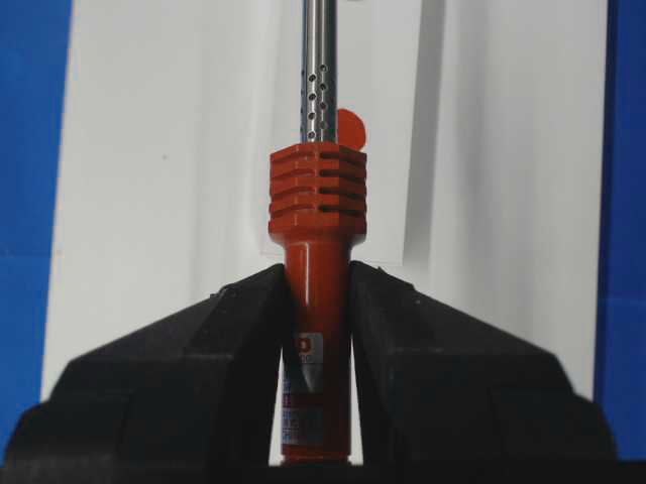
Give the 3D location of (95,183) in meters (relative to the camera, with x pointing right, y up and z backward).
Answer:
(-0.091, 0.028, -0.268)

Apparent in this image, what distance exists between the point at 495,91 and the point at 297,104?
90mm

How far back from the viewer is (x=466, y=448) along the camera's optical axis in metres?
0.070

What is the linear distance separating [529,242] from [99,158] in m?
0.183

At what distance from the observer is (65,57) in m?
0.276

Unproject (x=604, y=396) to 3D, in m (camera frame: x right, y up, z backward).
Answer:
(0.122, -0.062, -0.280)

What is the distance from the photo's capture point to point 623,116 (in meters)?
0.289

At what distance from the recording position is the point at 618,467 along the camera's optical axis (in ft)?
0.225

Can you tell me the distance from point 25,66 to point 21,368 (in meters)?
0.126

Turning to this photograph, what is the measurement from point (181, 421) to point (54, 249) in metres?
0.218

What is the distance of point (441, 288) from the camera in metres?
0.274

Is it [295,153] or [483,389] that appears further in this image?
[295,153]

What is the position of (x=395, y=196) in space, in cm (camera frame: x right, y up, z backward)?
(3.0, 2.2, -26.2)

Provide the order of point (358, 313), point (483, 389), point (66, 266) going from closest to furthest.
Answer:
point (483, 389), point (358, 313), point (66, 266)

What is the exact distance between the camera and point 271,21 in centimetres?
27.7

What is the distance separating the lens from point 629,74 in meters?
0.291

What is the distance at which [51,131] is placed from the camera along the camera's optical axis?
27.4 cm

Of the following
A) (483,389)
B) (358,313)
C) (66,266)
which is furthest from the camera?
(66,266)

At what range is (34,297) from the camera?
10.63 inches

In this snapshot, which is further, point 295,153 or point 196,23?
point 196,23

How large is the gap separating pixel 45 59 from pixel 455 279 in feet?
0.640

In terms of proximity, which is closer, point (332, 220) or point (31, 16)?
point (332, 220)

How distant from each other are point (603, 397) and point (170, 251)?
0.193 meters
